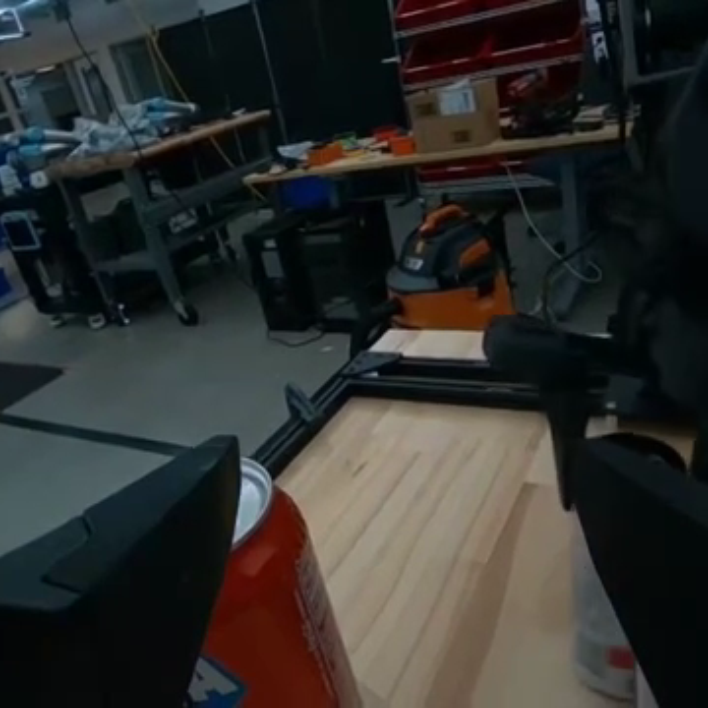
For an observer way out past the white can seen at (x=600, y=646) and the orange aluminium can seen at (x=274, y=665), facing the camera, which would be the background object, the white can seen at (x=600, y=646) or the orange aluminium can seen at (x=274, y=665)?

the orange aluminium can

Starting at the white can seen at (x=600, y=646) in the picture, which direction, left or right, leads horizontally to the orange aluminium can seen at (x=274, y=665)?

left

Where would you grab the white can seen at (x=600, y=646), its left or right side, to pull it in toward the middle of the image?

left

